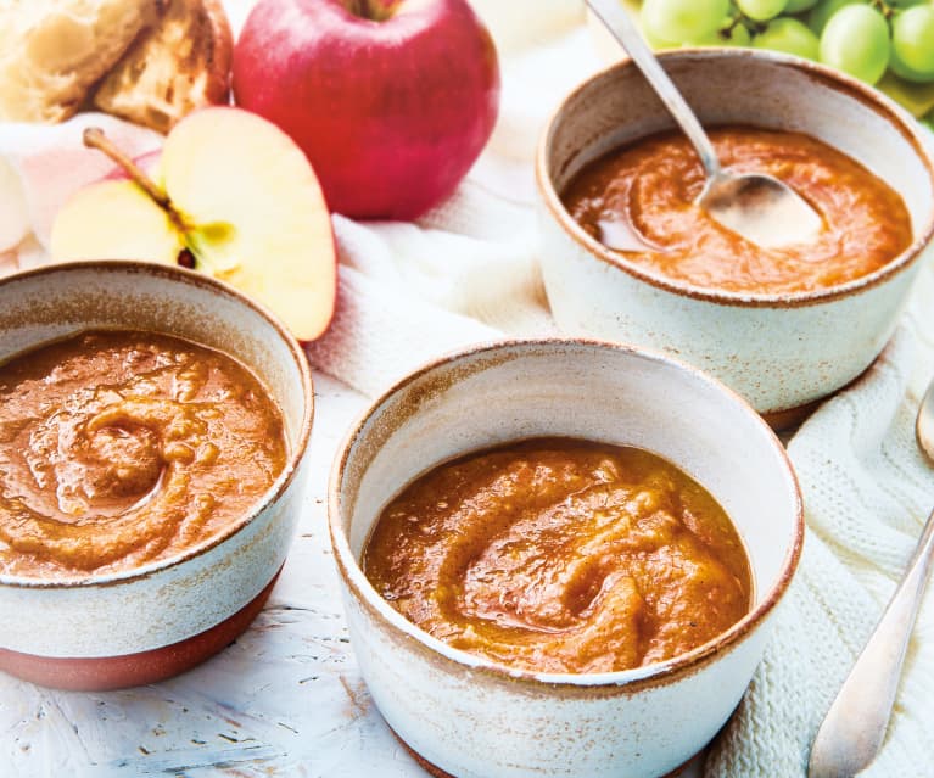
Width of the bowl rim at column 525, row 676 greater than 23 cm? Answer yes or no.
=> No.
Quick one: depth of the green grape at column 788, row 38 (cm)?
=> 59.0 cm.
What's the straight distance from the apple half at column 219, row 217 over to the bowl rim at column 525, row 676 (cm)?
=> 19.7 cm.
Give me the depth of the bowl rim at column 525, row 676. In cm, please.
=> 39.0 cm.
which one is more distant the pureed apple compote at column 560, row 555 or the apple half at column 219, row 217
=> The apple half.
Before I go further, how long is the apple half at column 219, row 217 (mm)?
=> 73 mm.
